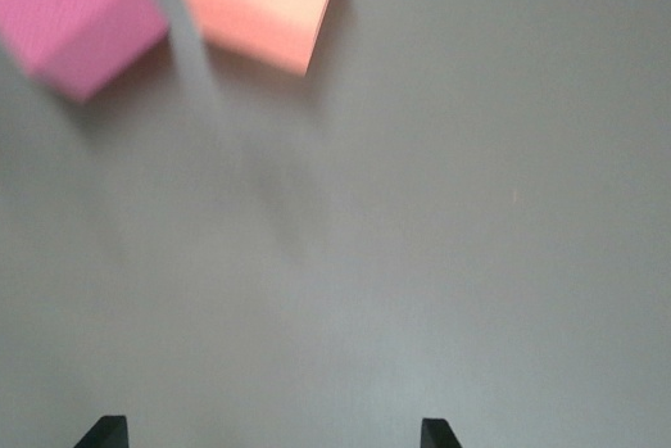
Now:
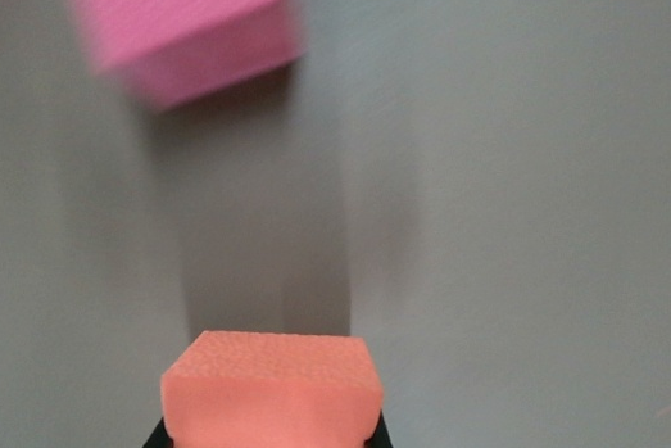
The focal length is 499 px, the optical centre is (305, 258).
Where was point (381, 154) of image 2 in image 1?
[254, 81]
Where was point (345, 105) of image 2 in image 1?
[215, 54]
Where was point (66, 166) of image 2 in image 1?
[25, 168]
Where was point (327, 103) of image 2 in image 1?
[202, 56]
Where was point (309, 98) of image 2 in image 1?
[187, 57]
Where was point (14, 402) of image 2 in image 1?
[49, 359]
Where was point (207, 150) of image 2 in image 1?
[126, 121]
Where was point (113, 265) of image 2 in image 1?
[87, 229]
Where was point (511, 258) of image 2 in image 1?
[373, 125]
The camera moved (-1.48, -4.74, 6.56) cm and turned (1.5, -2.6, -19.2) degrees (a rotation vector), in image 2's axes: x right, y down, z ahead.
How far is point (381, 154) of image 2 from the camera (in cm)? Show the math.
Match in image 1: (254, 81)
Lens distortion: small
With the camera's turn undone = (254, 81) rotated by (-1.5, 2.6, 19.2) degrees = (335, 92)
Shift in y = 92 - 154 = -62 px
Pixels from centre = 92 - 258 = -166 px
Depth = (focal length * move down - pixels from centre * move ahead) / shift = (499 * (-4.74) - (-166) * 6.56) / (-62) = (-2365.26 - (-1088.96)) / (-62) = -1276.3 / (-62) = 20.6 cm
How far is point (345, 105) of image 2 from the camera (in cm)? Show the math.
Match in image 1: (215, 54)
Lens distortion: small
With the camera's turn undone = (215, 54) rotated by (-1.5, 2.6, 19.2) degrees = (307, 55)
Shift in y = 55 - 105 = -50 px
Pixels from centre = 55 - 258 = -203 px
Depth = (focal length * move down - pixels from centre * move ahead) / shift = (499 * (-4.74) - (-203) * 6.56) / (-50) = (-2365.26 - (-1331.68)) / (-50) = -1033.58 / (-50) = 20.7 cm
